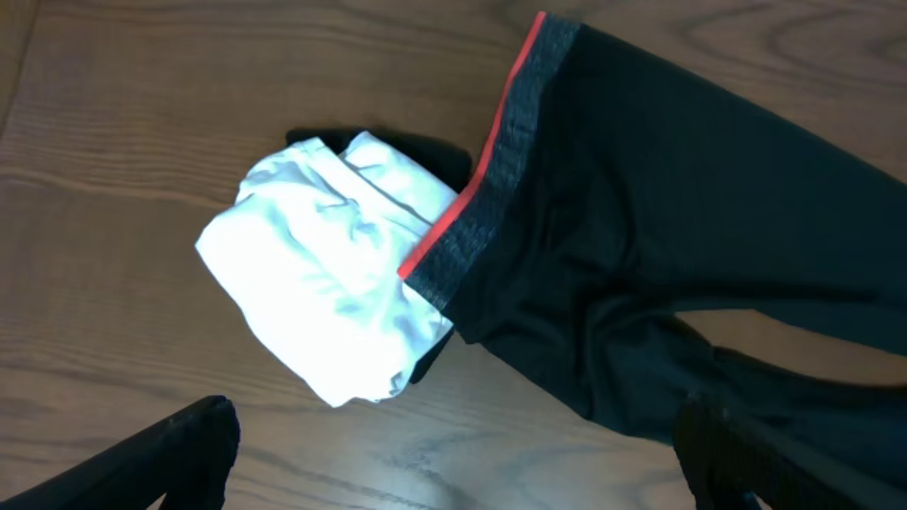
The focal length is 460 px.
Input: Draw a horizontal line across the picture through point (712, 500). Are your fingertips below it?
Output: No.
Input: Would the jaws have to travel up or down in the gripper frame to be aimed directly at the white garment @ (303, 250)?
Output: Down.
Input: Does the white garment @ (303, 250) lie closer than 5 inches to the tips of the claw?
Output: No.
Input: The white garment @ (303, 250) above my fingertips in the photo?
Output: Yes.
